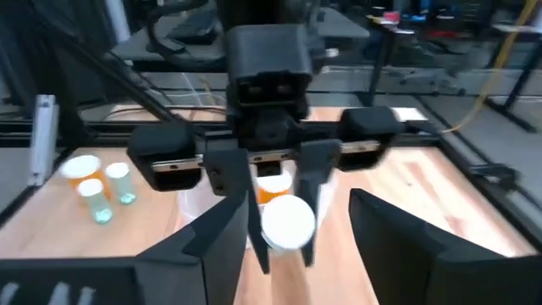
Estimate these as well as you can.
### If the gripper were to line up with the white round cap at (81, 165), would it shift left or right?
left

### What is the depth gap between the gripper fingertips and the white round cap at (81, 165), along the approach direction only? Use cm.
around 24.9 centimetres

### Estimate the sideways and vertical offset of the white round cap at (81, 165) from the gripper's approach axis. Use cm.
left 28.1 centimetres / down 9.3 centimetres

